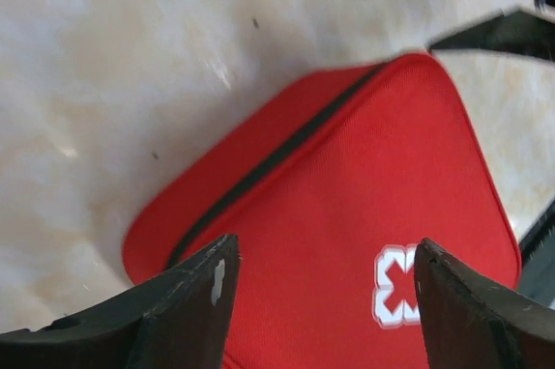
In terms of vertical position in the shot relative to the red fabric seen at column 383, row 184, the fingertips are further down.
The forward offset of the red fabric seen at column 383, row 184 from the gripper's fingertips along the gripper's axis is 8.7 cm.
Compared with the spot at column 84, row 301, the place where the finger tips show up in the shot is higher.
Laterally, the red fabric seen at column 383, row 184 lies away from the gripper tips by 3.6 cm to the right.
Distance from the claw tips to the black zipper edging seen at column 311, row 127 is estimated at 9.6 cm.
